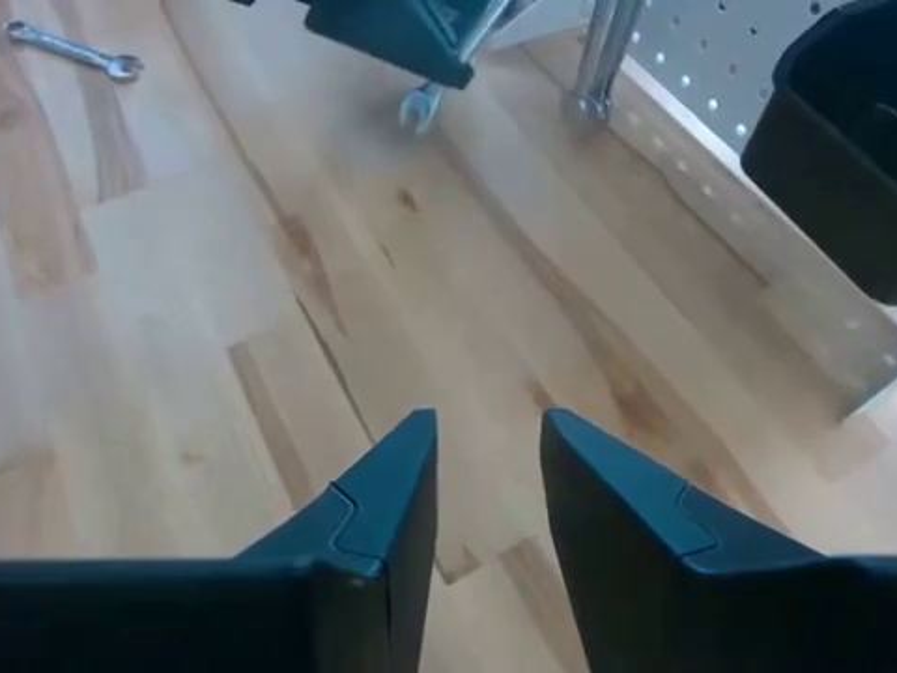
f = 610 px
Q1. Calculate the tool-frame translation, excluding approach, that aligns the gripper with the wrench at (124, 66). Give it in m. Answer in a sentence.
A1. It's 0.239 m to the left and 0.080 m up in the gripper's frame.

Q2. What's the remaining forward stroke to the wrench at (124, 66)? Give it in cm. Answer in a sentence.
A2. Counting only the direction the gripper points, the wrench at (124, 66) is ahead of the jaw tips by 35.6 cm.

